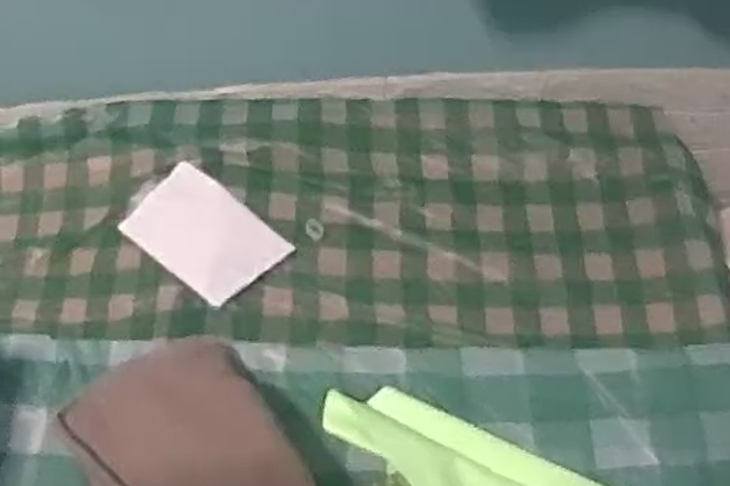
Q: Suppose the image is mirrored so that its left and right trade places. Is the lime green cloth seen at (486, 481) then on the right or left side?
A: left
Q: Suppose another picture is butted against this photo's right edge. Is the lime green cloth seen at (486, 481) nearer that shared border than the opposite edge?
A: yes
